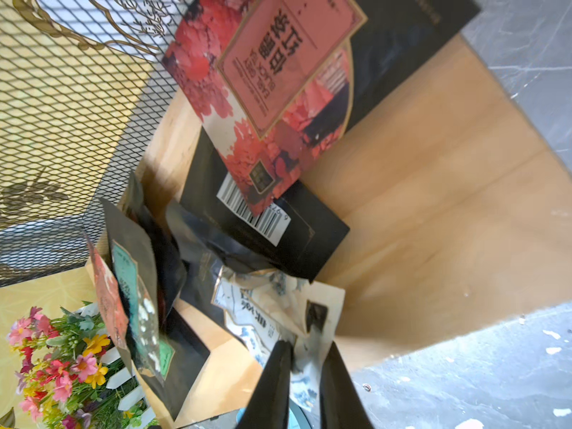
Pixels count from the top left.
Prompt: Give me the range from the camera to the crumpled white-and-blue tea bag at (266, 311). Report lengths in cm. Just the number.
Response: 9.5

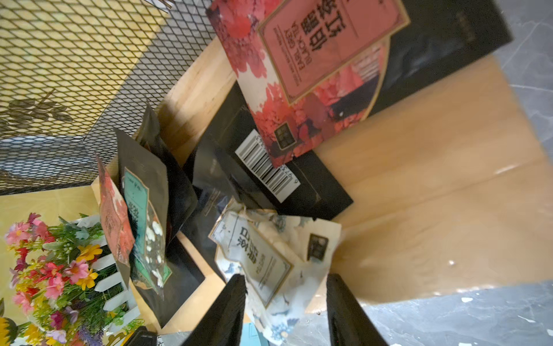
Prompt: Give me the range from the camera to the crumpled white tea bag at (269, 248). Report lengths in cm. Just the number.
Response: 8.8

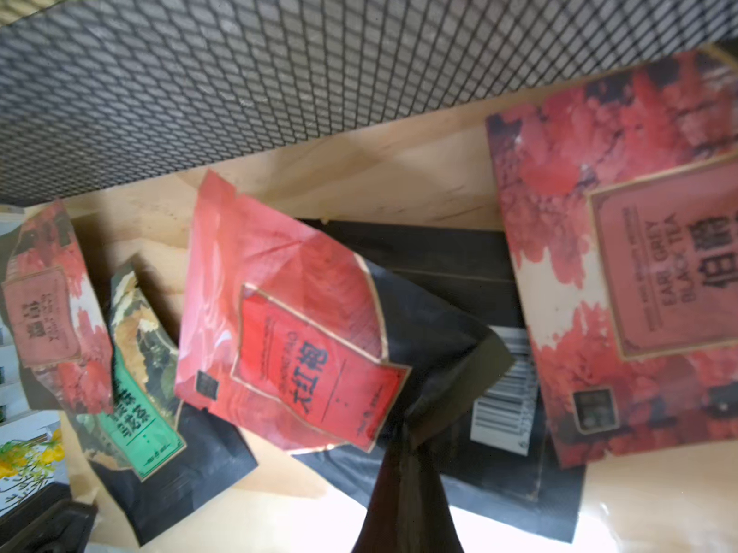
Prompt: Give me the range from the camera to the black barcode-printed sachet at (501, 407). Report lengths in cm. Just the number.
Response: 8.3

